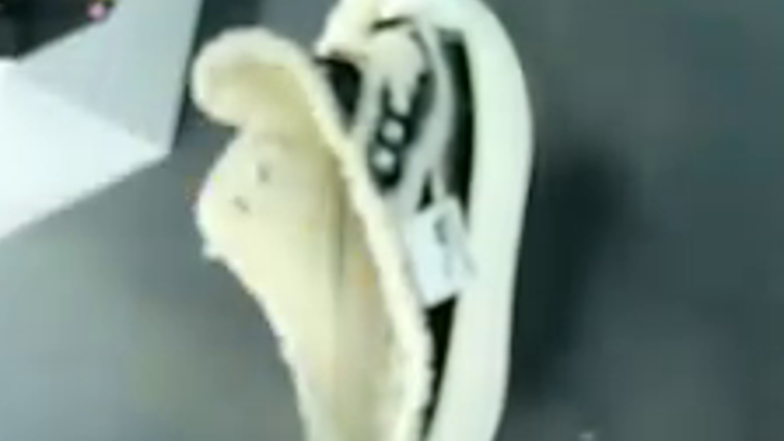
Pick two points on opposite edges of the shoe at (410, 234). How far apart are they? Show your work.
Real size ~ 14.1 cm
Edges: (201, 240), (523, 231)
Size in the image = sqrt((523 - 201)**2 + (240 - 231)**2) = 322 px
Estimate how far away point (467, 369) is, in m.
0.288
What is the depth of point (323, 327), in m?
0.322
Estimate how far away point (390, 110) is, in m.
0.291
